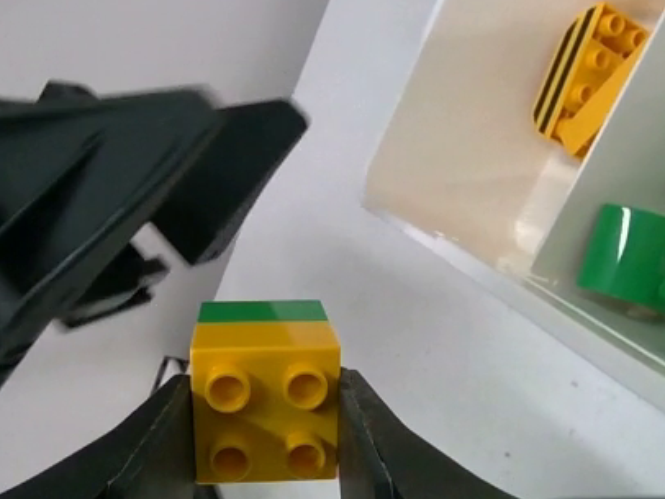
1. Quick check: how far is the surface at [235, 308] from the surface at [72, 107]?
Approx. 3.0 in.
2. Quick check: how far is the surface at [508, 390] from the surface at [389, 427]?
Approx. 9.1 in.
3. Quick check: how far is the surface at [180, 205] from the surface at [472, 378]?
Approx. 7.2 in.
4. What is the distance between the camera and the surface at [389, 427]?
Approx. 4.1 in.
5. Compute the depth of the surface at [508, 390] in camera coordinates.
Approx. 12.6 in.
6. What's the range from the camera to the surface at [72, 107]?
Approx. 7.0 in.
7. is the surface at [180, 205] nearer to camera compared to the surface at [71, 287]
No.
